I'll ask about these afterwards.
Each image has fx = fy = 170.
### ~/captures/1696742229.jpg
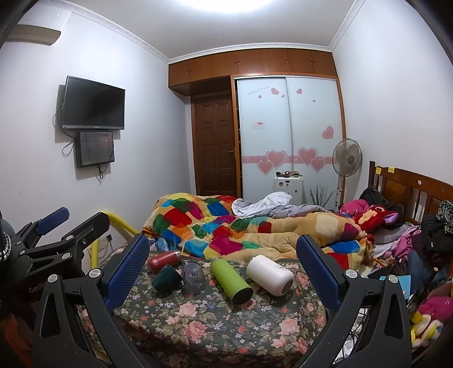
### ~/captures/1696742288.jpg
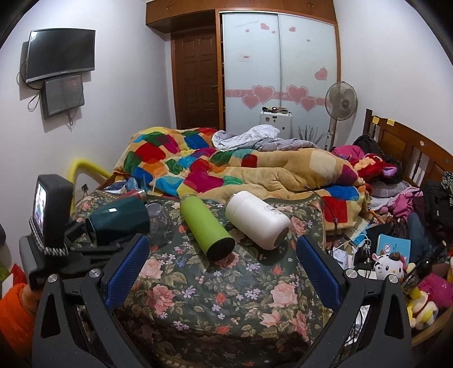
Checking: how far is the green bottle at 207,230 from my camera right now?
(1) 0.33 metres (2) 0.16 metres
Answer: (1)
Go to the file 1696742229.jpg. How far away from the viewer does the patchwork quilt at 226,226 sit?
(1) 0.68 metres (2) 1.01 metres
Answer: (2)
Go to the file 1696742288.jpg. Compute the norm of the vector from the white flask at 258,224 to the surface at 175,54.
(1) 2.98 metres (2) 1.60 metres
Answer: (1)
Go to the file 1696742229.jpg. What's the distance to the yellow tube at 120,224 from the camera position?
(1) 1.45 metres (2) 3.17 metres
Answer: (1)
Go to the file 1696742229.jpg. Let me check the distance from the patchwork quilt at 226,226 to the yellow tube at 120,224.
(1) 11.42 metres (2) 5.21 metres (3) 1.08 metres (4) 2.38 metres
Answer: (3)
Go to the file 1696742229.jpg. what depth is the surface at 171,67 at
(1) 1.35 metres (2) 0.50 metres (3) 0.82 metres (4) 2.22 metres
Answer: (4)
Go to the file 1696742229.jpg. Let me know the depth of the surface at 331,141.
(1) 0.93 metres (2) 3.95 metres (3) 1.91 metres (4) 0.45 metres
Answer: (3)
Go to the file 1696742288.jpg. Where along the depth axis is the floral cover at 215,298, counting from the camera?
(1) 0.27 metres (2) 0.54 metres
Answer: (1)
